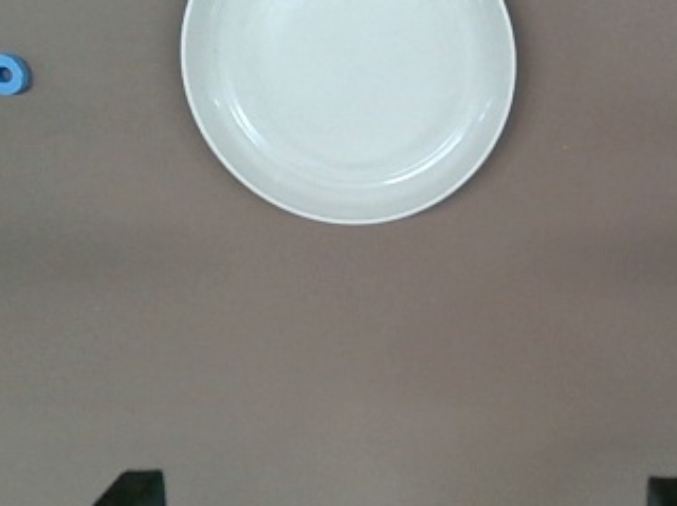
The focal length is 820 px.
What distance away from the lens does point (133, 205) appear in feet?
1.86

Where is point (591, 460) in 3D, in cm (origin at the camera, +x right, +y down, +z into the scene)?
(18.8, 15.5, 59.7)

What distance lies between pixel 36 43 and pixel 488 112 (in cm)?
28.3

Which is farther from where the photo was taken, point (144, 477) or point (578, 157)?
point (578, 157)

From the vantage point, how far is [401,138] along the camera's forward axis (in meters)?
0.52

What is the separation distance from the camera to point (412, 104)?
50.6 centimetres

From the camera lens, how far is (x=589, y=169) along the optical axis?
0.51 metres

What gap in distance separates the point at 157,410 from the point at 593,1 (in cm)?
41.8

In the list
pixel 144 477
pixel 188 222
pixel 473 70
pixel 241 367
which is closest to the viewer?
pixel 144 477

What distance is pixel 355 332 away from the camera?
0.58 meters

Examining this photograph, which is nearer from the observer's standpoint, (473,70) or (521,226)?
(473,70)

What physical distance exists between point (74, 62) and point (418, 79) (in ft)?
0.70

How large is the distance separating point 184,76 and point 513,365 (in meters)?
0.29

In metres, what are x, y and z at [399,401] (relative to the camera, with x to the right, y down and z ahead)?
(0.046, 0.107, 0.598)

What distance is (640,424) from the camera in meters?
0.58

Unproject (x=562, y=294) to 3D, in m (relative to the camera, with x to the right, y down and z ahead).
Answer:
(0.153, 0.028, 0.548)

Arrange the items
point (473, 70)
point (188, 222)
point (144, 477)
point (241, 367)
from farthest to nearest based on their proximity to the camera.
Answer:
point (241, 367) → point (188, 222) → point (473, 70) → point (144, 477)

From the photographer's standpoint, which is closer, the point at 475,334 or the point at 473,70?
the point at 473,70

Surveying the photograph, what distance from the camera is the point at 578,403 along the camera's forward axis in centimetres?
58.0

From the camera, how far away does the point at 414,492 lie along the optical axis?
62.8 cm

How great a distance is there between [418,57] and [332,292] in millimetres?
173

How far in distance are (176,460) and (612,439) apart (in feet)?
1.06

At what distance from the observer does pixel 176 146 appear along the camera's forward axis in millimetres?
545
